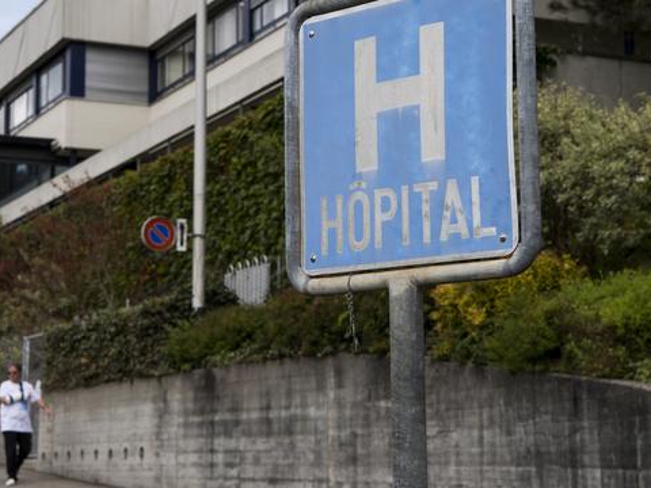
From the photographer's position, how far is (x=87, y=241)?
2605cm

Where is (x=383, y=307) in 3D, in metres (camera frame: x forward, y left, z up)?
(14.23, -0.63, -0.69)

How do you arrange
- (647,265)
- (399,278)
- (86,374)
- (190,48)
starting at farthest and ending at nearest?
(190,48) > (86,374) > (647,265) > (399,278)

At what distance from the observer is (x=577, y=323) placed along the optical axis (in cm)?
1190

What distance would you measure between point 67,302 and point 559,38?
1043cm

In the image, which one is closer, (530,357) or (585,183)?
(530,357)

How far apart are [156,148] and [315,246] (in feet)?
87.3

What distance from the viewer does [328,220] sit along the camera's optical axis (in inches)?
133

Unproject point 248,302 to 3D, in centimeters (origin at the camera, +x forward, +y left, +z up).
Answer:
(1931, 113, -87)

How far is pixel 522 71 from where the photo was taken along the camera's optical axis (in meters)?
3.18

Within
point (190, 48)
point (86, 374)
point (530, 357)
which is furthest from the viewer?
point (190, 48)

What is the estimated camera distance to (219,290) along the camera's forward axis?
66.4ft

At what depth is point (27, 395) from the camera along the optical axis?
1827cm

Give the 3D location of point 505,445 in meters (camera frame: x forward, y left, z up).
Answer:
(11.83, -1.63, -1.82)

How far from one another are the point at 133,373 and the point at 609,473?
9595mm

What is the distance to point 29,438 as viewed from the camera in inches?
728

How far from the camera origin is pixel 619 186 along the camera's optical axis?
1468cm

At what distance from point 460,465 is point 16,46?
111 ft

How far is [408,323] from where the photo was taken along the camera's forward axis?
3125 mm

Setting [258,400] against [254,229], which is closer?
[258,400]

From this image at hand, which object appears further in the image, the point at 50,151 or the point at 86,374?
the point at 50,151

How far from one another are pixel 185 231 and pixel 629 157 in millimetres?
7914

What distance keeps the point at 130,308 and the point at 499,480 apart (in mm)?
9313
